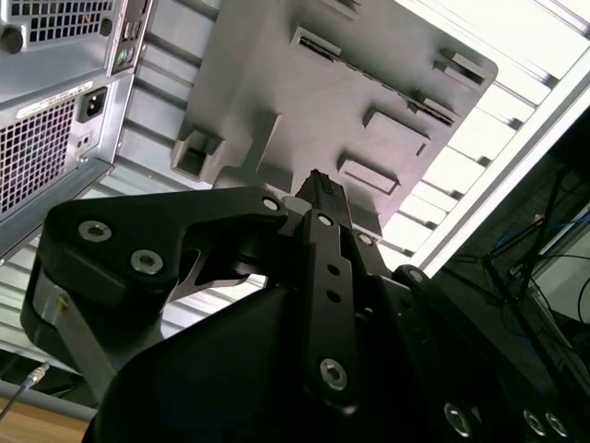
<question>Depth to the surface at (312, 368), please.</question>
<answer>2.5 inches</answer>
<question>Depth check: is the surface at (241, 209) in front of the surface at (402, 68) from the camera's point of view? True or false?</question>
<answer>true</answer>
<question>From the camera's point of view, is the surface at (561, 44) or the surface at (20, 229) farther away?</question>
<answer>the surface at (561, 44)</answer>
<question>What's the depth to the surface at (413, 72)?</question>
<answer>11.5 inches</answer>
